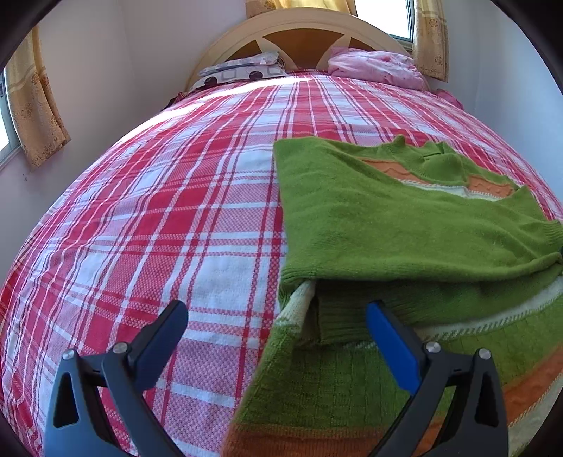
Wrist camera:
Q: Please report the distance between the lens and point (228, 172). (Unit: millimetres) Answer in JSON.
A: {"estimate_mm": 222}
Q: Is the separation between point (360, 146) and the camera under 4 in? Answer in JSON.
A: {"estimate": false}
